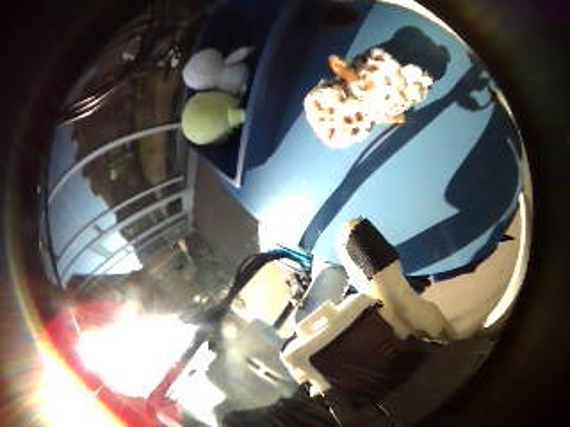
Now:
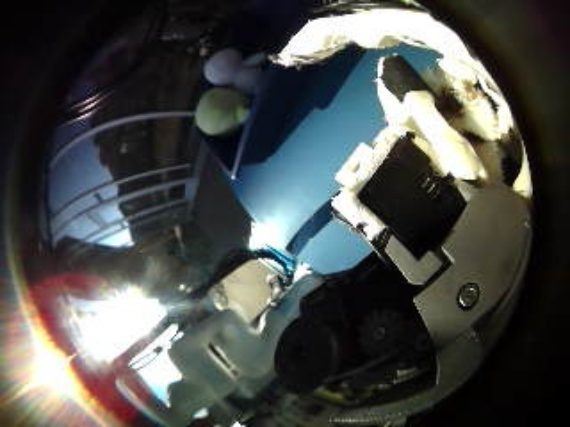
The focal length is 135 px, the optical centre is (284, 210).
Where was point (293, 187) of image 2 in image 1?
[300, 184]
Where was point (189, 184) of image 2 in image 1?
[185, 196]
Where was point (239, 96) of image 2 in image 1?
[226, 98]
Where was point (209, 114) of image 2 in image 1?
[196, 123]
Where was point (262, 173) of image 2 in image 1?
[263, 175]
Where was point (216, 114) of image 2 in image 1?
[204, 121]
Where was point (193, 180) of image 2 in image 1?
[188, 192]
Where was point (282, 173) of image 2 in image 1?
[286, 171]
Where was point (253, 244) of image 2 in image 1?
[264, 246]
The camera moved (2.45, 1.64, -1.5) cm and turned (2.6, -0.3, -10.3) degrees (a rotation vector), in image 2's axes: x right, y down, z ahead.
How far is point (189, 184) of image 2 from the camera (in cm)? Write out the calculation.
Match in image 1: (185, 196)
Lens distortion: too large to triangulate
Estimated depth ≈ 251.0 cm
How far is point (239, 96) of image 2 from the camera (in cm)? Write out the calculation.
Match in image 1: (226, 98)
Lens distortion: too large to triangulate
Estimated depth ≈ 22.6 cm
